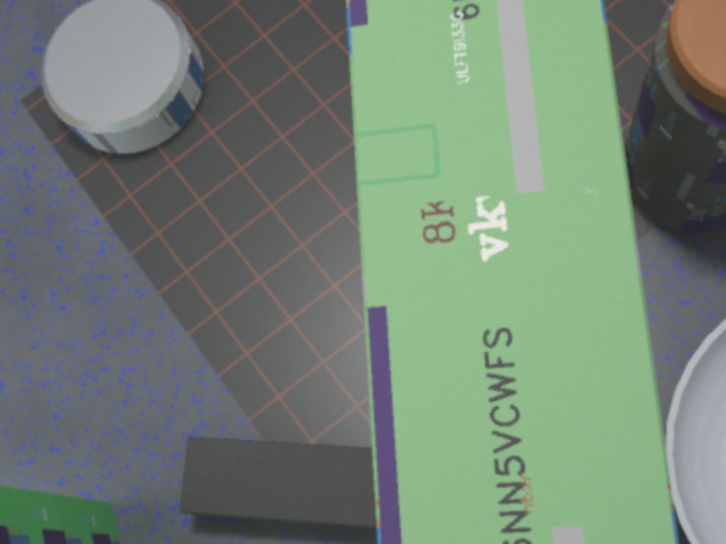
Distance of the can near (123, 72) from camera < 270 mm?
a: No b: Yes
a: No
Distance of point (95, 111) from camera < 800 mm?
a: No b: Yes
b: Yes
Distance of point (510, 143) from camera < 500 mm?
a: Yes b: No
a: Yes
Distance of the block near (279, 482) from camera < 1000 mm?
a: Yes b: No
a: Yes
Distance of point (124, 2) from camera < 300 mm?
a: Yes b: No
b: No
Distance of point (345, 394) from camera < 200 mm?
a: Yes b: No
b: No
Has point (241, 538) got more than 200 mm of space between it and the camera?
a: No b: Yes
b: Yes
